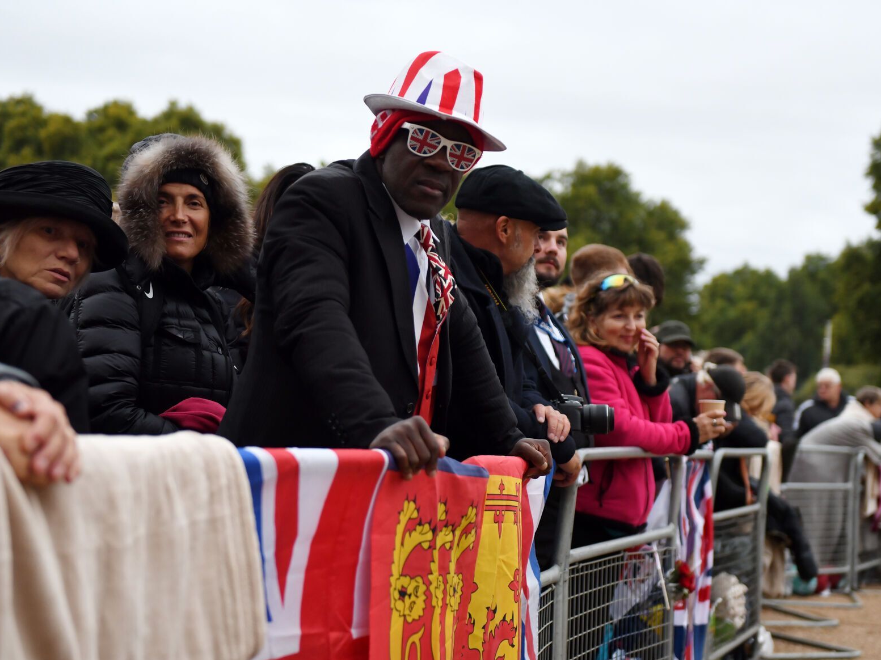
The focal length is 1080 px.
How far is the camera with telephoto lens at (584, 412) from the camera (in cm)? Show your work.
Edge pixels: (556, 408), (614, 426)
Real size ≈ 23.6 cm
Size in the image = √((614 − 556)² + (426 − 408)²) = 61 px
Distance = focal length × real size / size in the image = 1080 × 23.6 / 61 = 417.8 cm
